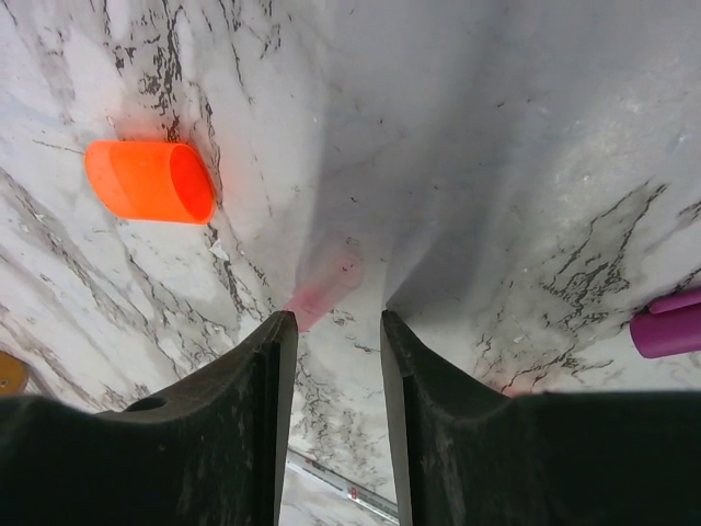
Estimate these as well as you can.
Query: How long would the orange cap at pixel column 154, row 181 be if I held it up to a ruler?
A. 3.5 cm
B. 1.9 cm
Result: A
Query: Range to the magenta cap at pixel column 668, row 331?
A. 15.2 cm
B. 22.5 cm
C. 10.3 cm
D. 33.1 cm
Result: C
